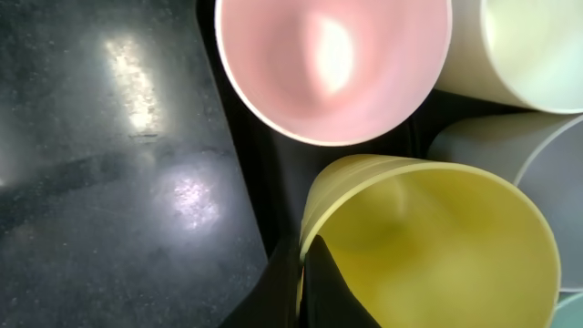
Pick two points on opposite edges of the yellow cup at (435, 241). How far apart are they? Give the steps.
Actual size: about 8.1 cm
Edge pixels: (301, 241), (555, 241)
Apparent size = 555 - 301 = 254 px
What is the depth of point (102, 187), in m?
0.186
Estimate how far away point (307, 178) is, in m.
0.192
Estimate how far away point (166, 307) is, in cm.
20.8
